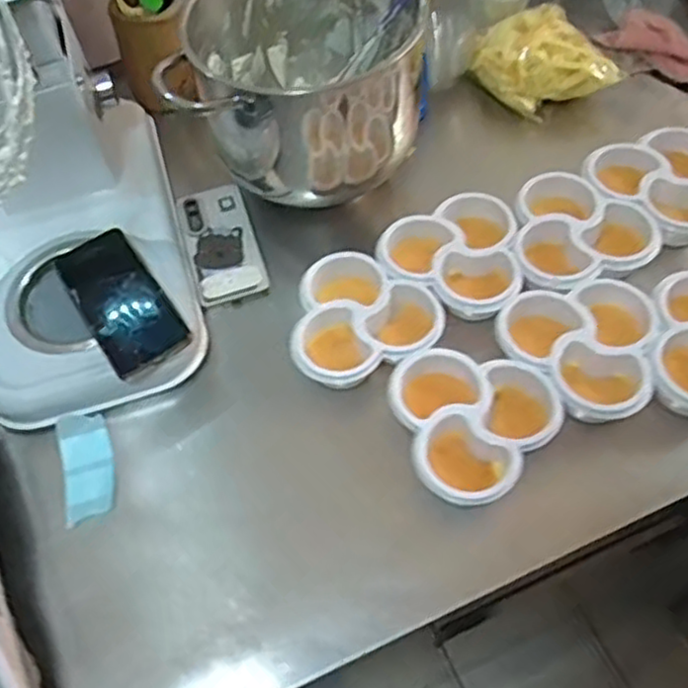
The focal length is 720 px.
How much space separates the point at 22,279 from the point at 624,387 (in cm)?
57.8

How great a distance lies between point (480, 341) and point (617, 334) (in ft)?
0.421

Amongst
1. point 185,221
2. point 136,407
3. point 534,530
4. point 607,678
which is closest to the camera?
point 534,530

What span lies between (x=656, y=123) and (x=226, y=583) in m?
0.720

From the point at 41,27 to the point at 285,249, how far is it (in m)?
0.361

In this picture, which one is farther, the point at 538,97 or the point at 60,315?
the point at 538,97

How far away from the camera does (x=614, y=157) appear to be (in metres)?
0.755

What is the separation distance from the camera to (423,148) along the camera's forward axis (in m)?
0.993

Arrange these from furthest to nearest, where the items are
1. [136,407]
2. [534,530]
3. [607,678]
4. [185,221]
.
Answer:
[607,678] > [185,221] > [136,407] > [534,530]

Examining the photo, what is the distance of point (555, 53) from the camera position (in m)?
0.819

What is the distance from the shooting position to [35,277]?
703 millimetres

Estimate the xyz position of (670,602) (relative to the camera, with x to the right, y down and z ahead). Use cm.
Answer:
(53.5, 42.2, 123.2)

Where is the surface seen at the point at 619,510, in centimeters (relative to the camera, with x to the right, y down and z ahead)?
(23.2, 13.9, 62.7)

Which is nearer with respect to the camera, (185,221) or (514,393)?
(514,393)

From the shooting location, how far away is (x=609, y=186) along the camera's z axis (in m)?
0.761

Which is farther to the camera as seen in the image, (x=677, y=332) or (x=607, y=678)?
(x=607, y=678)

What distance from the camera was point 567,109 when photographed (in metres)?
0.869

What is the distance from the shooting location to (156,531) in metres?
0.630

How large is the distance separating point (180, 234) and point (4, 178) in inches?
11.31

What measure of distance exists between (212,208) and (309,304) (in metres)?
0.193

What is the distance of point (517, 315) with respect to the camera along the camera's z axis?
719 mm

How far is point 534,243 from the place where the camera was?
766 millimetres

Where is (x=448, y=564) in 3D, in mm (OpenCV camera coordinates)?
(87, 184, 620)
